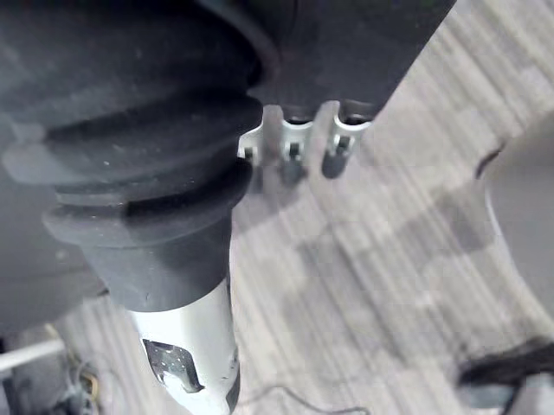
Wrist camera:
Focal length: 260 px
**distance from camera to the spot at pixel (444, 183)?**
528 millimetres.

**The spot at pixel (124, 354) to the spot at pixel (119, 329), how far?**
100 millimetres.

**Of the spot at pixel (447, 215) and the spot at pixel (305, 256), which is a longer way from the camera?**
The spot at pixel (305, 256).

**Work out how far the spot at pixel (124, 354) is from the camera's viewpoint.**
1074 millimetres.

**depth of the spot at pixel (338, 350)**
626 millimetres.

